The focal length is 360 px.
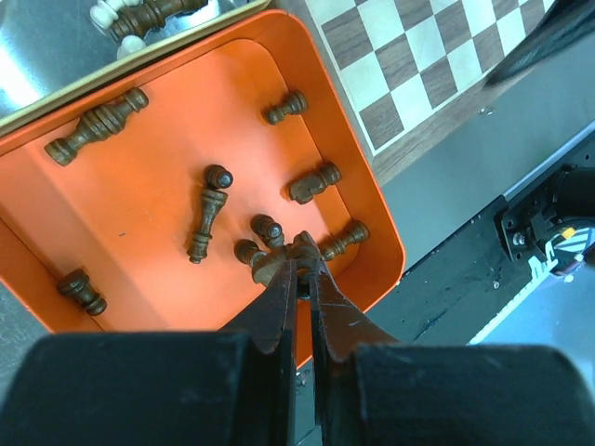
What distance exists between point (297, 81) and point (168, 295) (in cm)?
16.1

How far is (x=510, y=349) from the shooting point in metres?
0.03

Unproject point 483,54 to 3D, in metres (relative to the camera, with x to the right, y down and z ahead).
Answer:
(0.147, -0.137, 0.292)

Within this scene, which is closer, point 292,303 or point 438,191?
point 292,303

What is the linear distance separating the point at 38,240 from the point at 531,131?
0.43 metres

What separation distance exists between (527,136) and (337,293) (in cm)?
36.2

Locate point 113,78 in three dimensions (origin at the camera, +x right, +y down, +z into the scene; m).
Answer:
(-0.087, -0.067, 0.167)

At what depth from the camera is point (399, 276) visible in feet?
0.81

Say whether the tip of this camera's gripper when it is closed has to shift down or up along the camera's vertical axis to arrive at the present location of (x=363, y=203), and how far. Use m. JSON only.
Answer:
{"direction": "up", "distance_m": 0.033}

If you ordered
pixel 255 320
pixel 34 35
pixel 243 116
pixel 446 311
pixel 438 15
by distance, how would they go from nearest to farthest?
1. pixel 255 320
2. pixel 34 35
3. pixel 243 116
4. pixel 438 15
5. pixel 446 311

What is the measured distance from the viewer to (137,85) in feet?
0.63

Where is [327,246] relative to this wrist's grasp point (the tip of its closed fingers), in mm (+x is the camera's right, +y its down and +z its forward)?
(18, -2, 121)

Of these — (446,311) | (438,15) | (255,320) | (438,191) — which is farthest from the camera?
(446,311)

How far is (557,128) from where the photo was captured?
39.0cm

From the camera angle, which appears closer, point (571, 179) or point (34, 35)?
point (34, 35)

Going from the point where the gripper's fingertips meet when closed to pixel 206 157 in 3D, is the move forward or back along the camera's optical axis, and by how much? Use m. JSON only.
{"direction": "forward", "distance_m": 0.083}

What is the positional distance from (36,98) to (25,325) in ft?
0.41

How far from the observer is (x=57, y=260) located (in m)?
0.20

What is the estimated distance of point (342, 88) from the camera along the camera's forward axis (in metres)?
0.24

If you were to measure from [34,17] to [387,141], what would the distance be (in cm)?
21.8

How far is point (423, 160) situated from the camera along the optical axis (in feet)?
1.03

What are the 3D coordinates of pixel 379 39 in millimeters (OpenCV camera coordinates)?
(53, -126, 246)

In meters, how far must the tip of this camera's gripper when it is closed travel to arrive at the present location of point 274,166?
0.12

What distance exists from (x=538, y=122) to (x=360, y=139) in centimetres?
24.4

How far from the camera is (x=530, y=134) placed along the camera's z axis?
372 mm

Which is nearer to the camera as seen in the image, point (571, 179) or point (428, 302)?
point (428, 302)

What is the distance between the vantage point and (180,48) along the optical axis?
0.18 m
